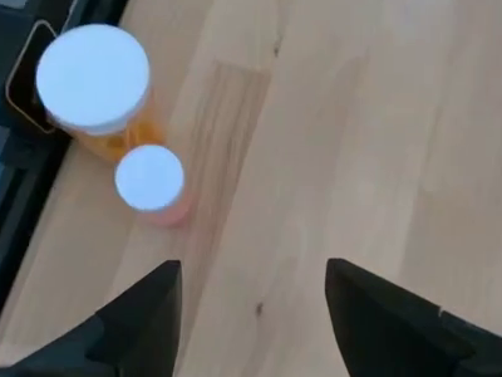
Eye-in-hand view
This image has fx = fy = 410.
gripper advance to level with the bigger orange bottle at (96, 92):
71 mm
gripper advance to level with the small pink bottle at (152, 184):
55 mm
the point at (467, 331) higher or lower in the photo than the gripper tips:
lower
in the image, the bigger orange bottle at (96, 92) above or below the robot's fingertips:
above
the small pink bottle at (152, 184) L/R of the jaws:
left
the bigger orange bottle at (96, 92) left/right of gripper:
left
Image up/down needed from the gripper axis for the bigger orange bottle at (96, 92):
up
